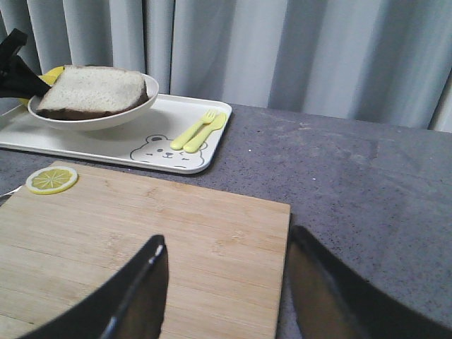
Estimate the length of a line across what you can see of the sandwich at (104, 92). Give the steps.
Real size ≈ 15.7 cm
Opposite edges: (46, 92), (146, 92)
Size in the image = 146 - 46 = 100 px
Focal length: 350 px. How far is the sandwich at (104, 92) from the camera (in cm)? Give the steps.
Depth = focal length * real size / size in the image = 350 * 15.7 / 100 = 55.0 cm
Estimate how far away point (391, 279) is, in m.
0.362
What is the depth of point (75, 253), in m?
0.345
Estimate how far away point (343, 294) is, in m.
0.073
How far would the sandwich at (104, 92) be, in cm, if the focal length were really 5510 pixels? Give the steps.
Depth = focal length * real size / size in the image = 5510 * 15.7 / 100 = 865.1 cm
